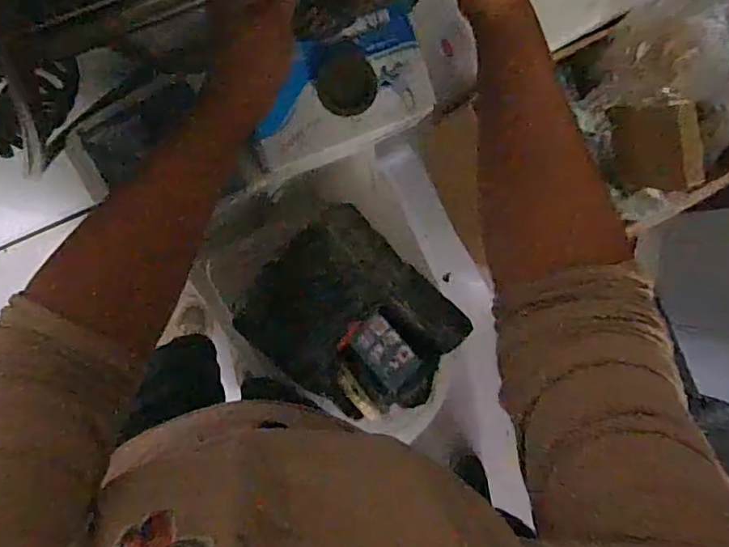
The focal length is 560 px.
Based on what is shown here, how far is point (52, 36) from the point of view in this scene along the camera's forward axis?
26.5cm

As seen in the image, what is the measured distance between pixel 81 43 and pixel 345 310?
60.5 centimetres

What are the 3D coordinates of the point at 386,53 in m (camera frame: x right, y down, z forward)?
(0.021, -0.224, 0.577)

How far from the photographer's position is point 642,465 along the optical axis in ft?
0.943

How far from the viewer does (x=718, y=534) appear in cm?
26.2

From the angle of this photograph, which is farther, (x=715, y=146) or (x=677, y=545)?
(x=715, y=146)

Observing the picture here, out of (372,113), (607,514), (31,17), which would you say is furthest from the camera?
(372,113)

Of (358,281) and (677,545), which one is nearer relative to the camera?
(677,545)

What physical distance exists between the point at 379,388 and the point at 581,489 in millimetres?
573

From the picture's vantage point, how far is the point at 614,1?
0.741 metres

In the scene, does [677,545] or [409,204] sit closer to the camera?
[677,545]

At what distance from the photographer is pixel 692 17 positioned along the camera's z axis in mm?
707

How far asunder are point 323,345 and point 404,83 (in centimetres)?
40.5

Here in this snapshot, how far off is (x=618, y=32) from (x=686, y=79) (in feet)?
0.331

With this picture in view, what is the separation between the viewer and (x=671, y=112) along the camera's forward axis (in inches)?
28.34

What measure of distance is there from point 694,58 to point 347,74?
447 millimetres

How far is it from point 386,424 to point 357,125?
0.485m

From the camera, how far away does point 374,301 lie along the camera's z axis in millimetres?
857

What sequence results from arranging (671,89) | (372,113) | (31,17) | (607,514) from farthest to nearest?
(671,89)
(372,113)
(607,514)
(31,17)

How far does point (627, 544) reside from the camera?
0.281m

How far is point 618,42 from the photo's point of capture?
74.4 cm

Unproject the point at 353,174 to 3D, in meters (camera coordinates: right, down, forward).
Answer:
(-0.019, -0.172, 0.978)

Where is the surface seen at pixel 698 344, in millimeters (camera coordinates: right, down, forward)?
(522, 111, 930)
